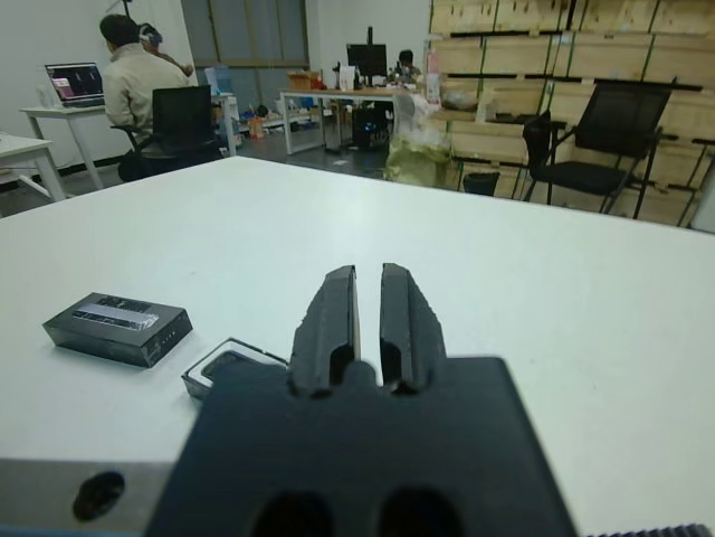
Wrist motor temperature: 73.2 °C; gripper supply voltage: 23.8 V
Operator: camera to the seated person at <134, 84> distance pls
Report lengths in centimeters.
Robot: 165.8 cm
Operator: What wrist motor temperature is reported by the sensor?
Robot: The reported wrist motor temperature is 73.2 °C.
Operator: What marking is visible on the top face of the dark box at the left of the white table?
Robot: A pale grey stripe runs along the top face of the dark box.
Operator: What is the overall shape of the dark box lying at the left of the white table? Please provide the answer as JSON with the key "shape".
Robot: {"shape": "rectangular"}
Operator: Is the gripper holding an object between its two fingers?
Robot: No, it is not.
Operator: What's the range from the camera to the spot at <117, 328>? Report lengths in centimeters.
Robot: 28.7 cm
